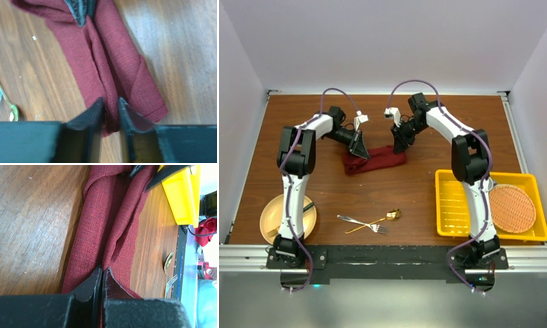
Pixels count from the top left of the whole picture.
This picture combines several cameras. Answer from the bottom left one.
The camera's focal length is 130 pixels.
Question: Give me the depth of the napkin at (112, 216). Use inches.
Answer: 6.2 in from the camera.

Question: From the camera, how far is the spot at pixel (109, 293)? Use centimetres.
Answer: 7.7 cm, roughly.

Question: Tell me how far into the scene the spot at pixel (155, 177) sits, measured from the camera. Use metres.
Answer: Close to 0.139 m.

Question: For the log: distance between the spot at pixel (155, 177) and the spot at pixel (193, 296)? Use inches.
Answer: approx 31.7 in

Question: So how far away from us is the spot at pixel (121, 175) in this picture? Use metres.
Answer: Estimated at 0.165 m.

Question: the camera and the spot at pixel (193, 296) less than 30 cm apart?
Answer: no

